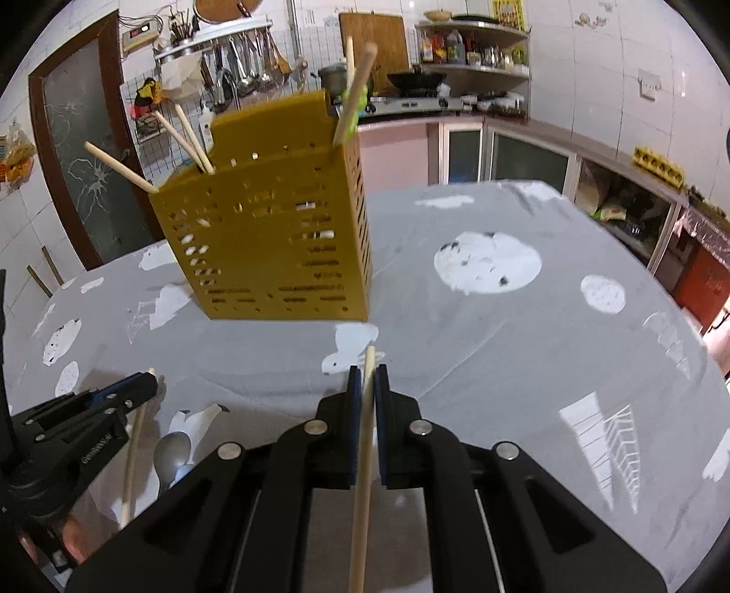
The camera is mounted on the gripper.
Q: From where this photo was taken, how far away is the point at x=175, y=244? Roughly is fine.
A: 18 centimetres
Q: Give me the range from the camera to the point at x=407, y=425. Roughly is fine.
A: 8 centimetres
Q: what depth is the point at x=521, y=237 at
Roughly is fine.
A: 27 centimetres
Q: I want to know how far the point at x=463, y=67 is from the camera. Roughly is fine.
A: 121 centimetres
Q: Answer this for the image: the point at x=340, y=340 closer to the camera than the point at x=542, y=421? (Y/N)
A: N
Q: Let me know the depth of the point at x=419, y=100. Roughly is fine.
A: 105 centimetres
